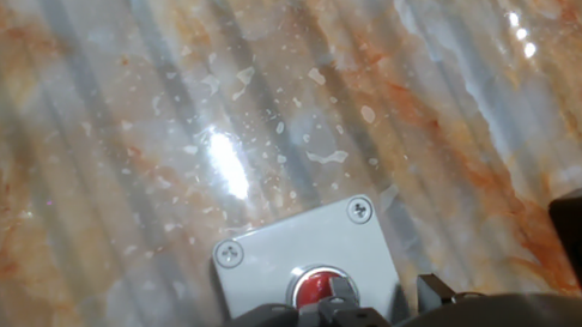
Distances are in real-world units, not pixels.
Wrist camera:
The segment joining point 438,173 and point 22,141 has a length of 244 millimetres.
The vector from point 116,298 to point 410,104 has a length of 207 millimetres.
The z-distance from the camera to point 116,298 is 298 millimetres.
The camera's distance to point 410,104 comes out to 339 millimetres.
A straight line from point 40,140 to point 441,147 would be 236 millimetres long.
